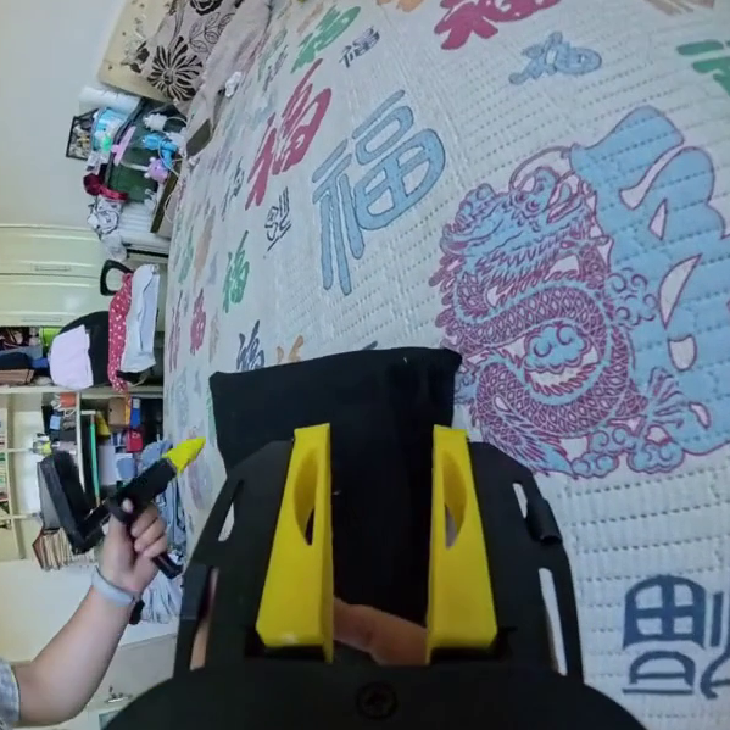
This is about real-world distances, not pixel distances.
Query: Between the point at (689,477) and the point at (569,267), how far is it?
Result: 4.2 in.
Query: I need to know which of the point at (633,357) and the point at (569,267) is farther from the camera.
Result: The point at (569,267).
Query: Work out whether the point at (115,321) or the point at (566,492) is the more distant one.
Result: The point at (115,321).
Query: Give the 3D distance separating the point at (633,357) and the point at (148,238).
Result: 92.1 in.
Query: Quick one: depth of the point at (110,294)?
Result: 66.4 in.
